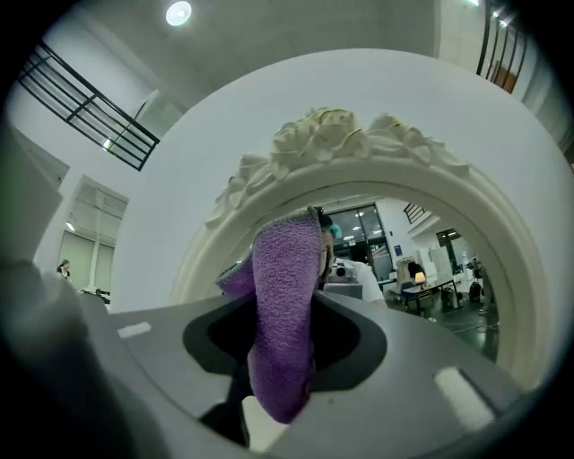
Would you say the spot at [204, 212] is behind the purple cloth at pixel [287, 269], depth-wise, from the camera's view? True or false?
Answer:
True
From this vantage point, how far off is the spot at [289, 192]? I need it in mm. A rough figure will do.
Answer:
Roughly 151 mm
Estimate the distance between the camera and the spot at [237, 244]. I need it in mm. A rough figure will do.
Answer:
Roughly 168 mm
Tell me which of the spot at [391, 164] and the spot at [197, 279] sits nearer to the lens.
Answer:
The spot at [391, 164]
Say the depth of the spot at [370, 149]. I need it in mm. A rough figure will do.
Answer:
Roughly 109 mm
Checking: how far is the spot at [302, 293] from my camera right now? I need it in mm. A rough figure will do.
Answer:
Roughly 89 mm
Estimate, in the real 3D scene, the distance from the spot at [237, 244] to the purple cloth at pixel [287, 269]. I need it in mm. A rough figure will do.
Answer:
Roughly 99 mm
